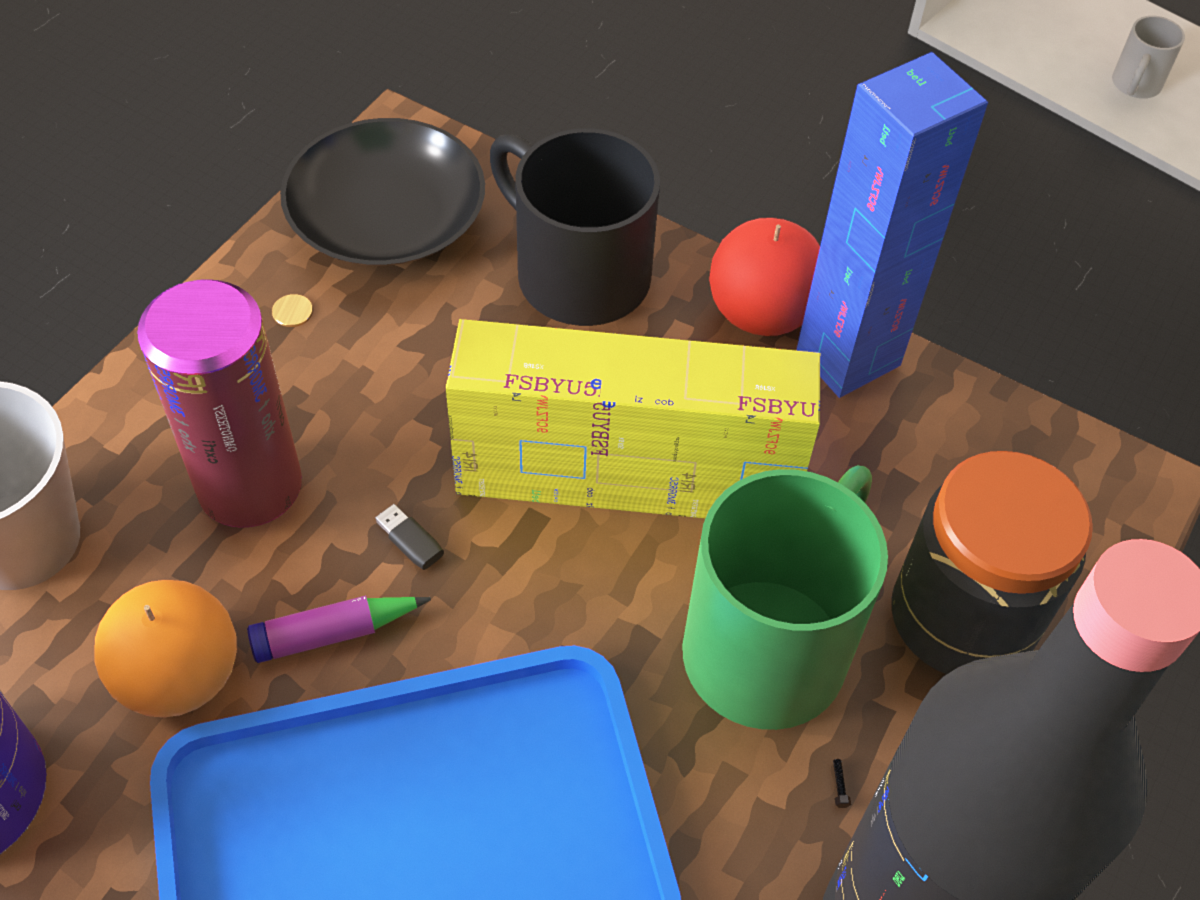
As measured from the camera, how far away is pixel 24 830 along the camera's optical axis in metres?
0.621

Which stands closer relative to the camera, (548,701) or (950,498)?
(950,498)

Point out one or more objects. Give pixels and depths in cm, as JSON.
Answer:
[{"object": "mug", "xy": [788, 576], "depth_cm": 69.5}]

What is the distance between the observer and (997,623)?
62.9cm

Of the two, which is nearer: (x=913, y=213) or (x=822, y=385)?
(x=913, y=213)

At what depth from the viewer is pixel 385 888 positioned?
0.614 meters

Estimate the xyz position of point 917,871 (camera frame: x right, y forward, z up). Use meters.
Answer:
(0.107, 0.480, -0.141)

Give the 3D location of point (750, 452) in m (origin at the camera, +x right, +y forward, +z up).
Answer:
(0.071, 0.676, -0.001)

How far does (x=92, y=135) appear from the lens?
1800 mm

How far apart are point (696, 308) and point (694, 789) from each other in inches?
11.18

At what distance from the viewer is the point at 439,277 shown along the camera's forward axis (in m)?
0.815

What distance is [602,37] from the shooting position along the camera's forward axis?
193.5 centimetres

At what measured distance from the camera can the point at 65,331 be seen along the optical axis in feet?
5.318

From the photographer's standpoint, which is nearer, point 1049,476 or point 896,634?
point 1049,476

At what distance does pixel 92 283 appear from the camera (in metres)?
1.662

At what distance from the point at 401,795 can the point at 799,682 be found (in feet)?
0.604

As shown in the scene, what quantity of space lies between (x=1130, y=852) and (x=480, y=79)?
1.213 meters

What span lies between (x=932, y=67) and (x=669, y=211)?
1.121m
